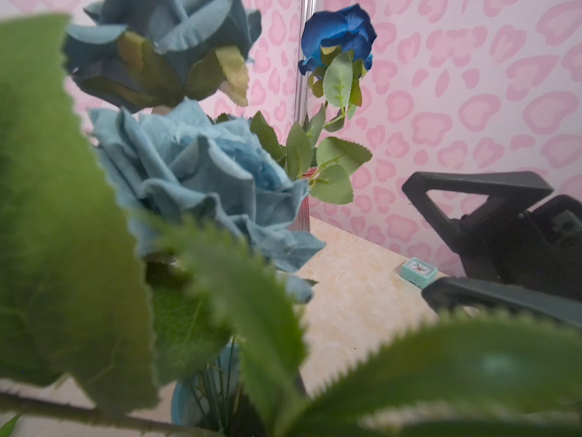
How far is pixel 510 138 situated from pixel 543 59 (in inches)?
5.32

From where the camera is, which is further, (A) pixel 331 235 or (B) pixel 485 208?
(A) pixel 331 235

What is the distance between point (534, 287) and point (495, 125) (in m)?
0.549

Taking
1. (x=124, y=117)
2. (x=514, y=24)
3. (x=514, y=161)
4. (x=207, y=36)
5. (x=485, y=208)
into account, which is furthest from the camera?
(x=514, y=161)

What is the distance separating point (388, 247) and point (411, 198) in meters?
0.666

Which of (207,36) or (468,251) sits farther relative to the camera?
(468,251)

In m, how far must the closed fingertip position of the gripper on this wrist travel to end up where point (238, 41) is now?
0.124

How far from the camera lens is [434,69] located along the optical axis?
595mm

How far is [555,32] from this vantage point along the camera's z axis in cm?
47.7

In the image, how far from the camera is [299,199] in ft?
0.311

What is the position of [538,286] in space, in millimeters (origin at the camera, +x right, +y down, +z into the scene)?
(150, 39, 160)

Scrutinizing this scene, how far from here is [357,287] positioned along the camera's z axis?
0.579 meters

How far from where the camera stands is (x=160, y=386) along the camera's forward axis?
0.179 feet

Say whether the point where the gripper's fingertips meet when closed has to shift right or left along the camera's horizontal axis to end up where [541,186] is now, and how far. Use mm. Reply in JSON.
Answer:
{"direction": "right", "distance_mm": 158}

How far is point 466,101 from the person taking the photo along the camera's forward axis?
1.901ft

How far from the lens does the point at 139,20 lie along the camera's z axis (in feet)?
0.299

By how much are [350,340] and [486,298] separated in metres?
0.394

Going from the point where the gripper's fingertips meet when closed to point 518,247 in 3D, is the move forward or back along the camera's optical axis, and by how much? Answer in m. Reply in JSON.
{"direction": "forward", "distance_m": 0.084}

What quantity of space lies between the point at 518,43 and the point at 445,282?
0.644 meters

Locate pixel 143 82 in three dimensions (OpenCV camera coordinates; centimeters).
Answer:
(-6.8, -5.8, 10.7)

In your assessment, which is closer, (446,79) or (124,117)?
(124,117)

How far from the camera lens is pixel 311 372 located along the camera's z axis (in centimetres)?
39.9

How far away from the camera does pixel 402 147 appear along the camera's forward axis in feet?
2.253

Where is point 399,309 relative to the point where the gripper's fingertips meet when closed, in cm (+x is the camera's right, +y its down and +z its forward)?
(23.3, 12.9, 43.8)

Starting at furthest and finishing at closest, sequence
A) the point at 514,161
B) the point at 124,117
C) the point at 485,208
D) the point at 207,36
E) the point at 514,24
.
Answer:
the point at 514,161
the point at 514,24
the point at 485,208
the point at 207,36
the point at 124,117

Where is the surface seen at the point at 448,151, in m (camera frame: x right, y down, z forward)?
(0.384, -0.155, 0.629)

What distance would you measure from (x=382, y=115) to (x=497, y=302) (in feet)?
2.212
